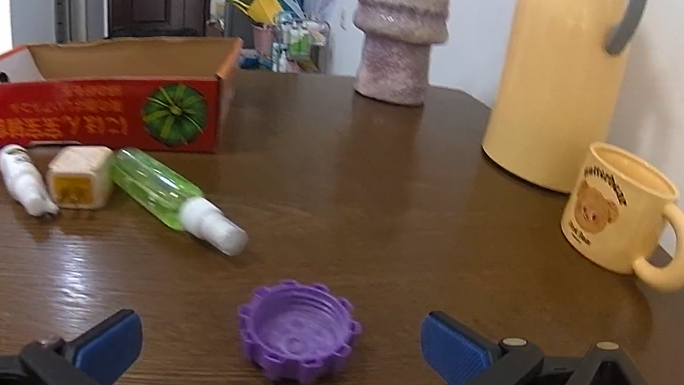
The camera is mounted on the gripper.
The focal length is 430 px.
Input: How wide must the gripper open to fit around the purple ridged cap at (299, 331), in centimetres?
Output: roughly 5.2 centimetres
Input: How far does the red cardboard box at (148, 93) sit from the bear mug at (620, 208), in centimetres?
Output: roughly 40.2 centimetres
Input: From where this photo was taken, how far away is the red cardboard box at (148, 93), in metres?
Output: roughly 0.354 metres
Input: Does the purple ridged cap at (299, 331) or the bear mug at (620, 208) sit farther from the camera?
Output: the bear mug
